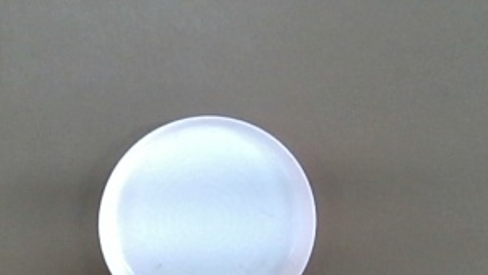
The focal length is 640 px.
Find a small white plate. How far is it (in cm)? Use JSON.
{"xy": [206, 213], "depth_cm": 55.8}
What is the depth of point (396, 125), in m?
0.550
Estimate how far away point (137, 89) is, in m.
0.541
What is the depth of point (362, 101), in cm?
54.6
